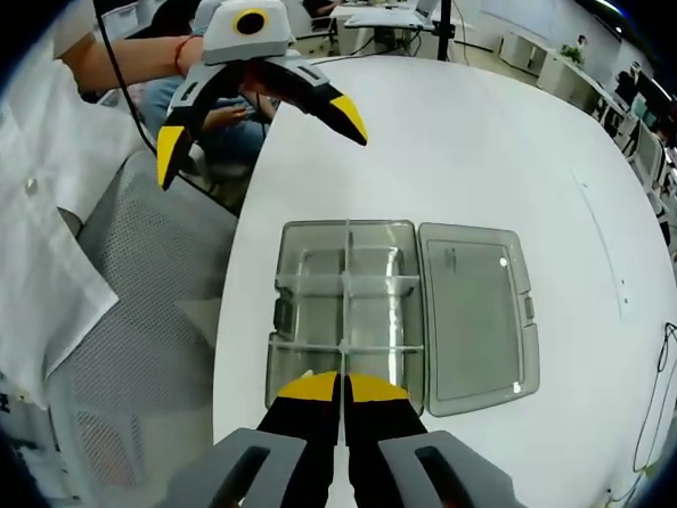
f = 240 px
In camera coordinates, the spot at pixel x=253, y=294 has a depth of 23.5 cm.
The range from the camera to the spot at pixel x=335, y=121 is 18.2 cm.
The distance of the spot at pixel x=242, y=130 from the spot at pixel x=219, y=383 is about 85.5 cm.
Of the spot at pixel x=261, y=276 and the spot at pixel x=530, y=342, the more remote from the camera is the spot at pixel x=261, y=276.
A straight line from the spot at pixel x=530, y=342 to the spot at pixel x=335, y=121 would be 26.3 cm long.
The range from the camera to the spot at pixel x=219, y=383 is 19.6 cm.
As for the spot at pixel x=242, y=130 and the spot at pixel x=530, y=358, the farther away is the spot at pixel x=242, y=130.
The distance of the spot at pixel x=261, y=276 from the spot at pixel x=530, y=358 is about 28.1 cm.
